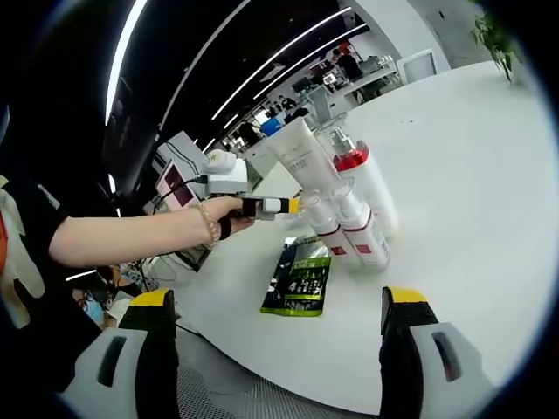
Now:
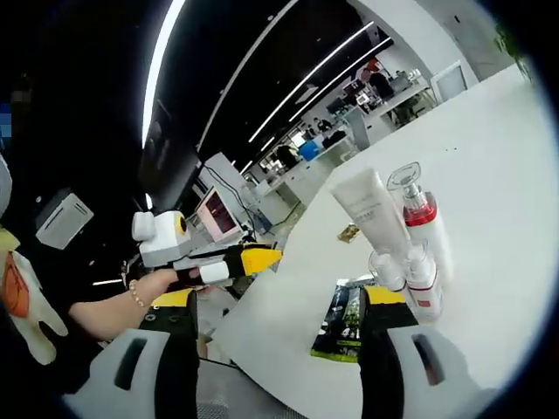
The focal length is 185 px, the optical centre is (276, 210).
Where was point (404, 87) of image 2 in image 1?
[373, 70]
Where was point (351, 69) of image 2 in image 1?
[321, 50]
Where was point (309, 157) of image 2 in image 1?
[270, 133]
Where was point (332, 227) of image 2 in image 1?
[283, 193]
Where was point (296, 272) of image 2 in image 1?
[249, 237]
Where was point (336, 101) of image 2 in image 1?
[302, 80]
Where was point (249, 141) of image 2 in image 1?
[212, 119]
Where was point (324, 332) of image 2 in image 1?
[273, 288]
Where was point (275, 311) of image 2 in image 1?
[230, 275]
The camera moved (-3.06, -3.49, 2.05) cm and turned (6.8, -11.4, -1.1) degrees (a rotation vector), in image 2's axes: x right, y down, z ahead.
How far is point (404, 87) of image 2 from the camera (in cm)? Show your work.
Same point in image 1: (373, 70)
Lens distortion: too large to triangulate
Estimated depth ≈ 219.1 cm
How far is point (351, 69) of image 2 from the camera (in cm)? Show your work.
Same point in image 1: (321, 50)
Lens distortion: too large to triangulate
Estimated depth ≈ 412.6 cm
